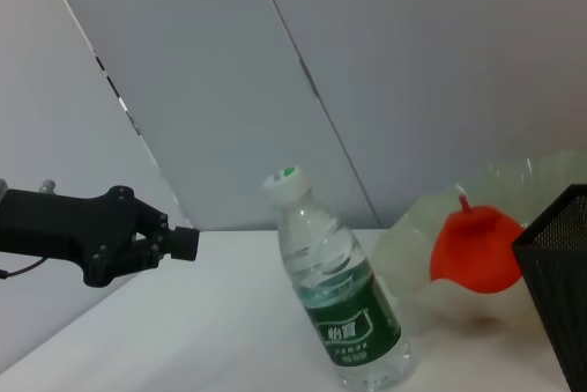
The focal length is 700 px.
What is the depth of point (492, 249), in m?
0.541
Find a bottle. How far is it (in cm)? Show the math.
Pixel: (346, 305)
Opposite edges: (279, 172), (387, 387)
Size in pixels = √((387 − 279)² + (387 − 172)²) = 241 px
Actual size ≈ 18.5 cm
Distance from the camera = focal length × actual size / size in pixels = 700 × 18.5 / 241 = 53.7 cm
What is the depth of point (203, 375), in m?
0.688
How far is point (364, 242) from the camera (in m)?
0.791
